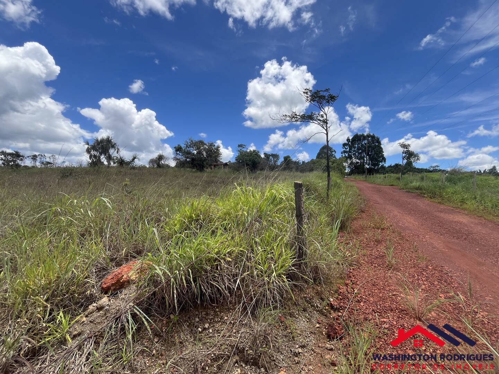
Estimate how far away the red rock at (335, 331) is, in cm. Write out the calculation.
Opposite edges: (326, 331), (344, 331)
True size ≈ 16.3 cm
Size in the image = 344 - 326 = 18 px
Focal length ≈ 190 px
Distance from the camera = focal length × true size / size in the image = 190 × 16.3 / 18 = 172.1 cm
